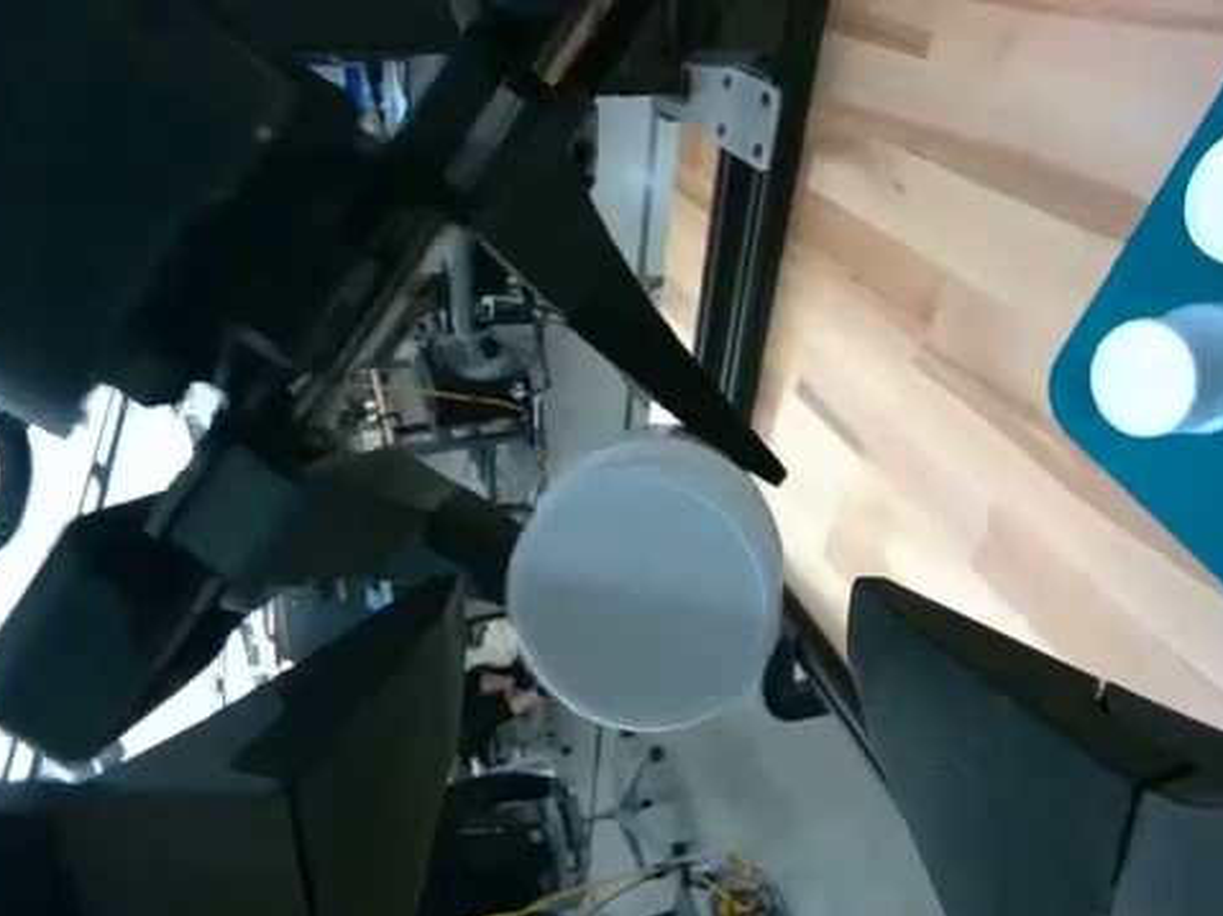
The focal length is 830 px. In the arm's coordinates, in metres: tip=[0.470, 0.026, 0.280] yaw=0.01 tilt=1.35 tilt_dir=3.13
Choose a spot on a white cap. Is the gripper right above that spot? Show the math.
White cap: at (643, 592)
Going straight down, the gripper lands at: (661, 613)
Gap right in the image ≈ 0.000 m
Gap up in the image ≈ 0.003 m
Image right, in the arm's axes = (cos(yaw), sin(yaw)) = (cos(0.01), sin(0.01)) = (1.000, 0.010)
Image up, in the arm's axes = (-sin(yaw), cos(yaw)) = (-0.010, 1.000)
Move = gap right × image right + gap up × image up = 0.000 × (1.000, 0.010) + 0.003 × (-0.010, 1.000) = (0.000, 0.003) m
New position = tip + move = (0.470, 0.026) + (0.000, 0.003) = (0.470, 0.029) m
Distance to move = √(0.000² + 0.003²) = 0.003 m
Lined up (within 0.02 m)? 0.003 < 0.02, so yes
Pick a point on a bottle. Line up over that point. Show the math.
Bottle: at (1206, 369)
Going straight down, the gripper lands at: (661, 613)
Gap right in the image ≈ -0.094 m (measured parallel to the ground, though from here the point appears right of the landing spot)
Gap up in the image ≈ 0.004 m
Image right, in the arm's axes = (cos(yaw), sin(yaw)) = (cos(0.01), sin(0.01)) = (1.000, 0.010)
Image up, in the arm's axes = (-sin(yaw), cos(yaw)) = (-0.010, 1.000)
Move = gap right × image right + gap up × image up = -0.094 × (1.000, 0.010) + 0.004 × (-0.010, 1.000) = (-0.094, 0.003) m
New position = tip + move = (0.470, 0.026) + (-0.094, 0.003) = (0.376, 0.029) m
Distance to move = √((-0.094)² + 0.003²) = 0.094 m
Lined up before the move (within 0.02 m)? 0.094 ≥ 0.02, so no
